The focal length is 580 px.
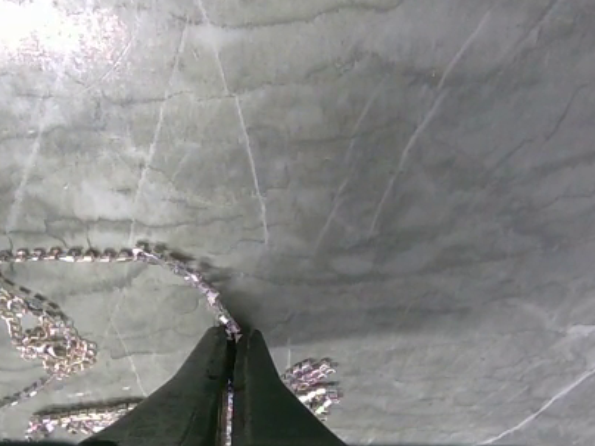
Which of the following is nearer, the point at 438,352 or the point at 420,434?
the point at 438,352

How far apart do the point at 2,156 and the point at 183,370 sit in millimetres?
57

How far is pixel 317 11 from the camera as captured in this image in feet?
0.337

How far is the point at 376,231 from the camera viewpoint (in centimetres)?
13.1

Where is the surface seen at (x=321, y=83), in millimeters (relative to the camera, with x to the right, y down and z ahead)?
(4, -26, 110)

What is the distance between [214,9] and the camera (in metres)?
0.101

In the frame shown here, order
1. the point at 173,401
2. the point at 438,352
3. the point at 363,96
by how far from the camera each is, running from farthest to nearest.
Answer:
the point at 438,352, the point at 363,96, the point at 173,401

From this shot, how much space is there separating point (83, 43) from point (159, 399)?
6.4 cm

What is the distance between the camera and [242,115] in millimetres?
113

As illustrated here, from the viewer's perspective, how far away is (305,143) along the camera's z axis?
0.385ft

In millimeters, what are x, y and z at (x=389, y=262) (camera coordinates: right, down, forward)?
(21, 9, 137)

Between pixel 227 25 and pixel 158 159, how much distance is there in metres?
0.030

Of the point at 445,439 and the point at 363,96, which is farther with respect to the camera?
the point at 445,439

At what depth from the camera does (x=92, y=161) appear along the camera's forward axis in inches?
4.60

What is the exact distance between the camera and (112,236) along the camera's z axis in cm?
12.8

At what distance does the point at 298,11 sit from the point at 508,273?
0.079 metres

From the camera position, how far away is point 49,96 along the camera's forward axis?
0.108 m
